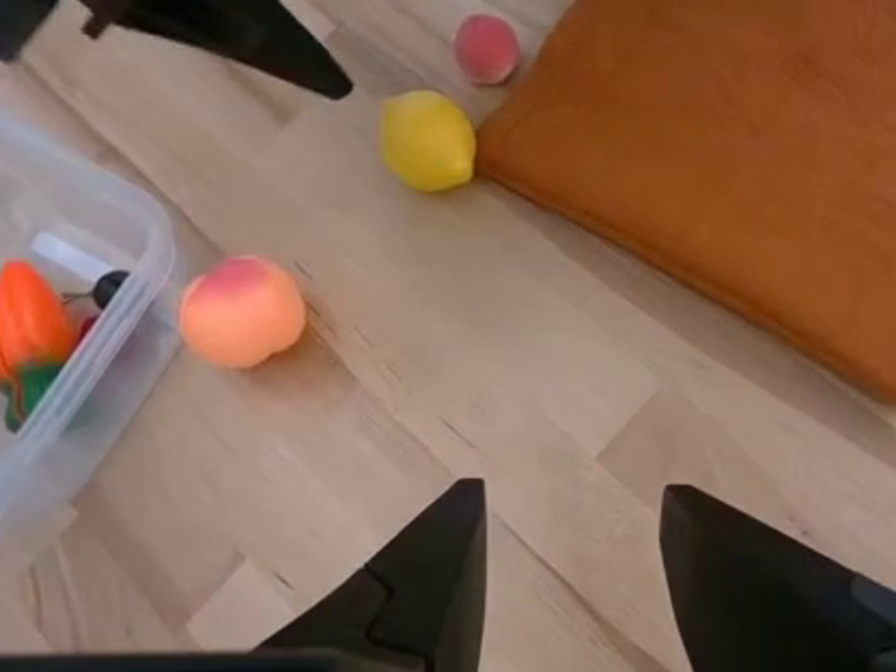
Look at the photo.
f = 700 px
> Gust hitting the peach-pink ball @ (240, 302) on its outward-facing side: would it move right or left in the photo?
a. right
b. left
a. right
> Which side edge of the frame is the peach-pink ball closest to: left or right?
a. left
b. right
a. left
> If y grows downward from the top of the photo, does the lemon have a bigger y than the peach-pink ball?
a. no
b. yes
a. no
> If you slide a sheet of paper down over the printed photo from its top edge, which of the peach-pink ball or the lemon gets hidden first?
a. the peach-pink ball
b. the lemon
b. the lemon
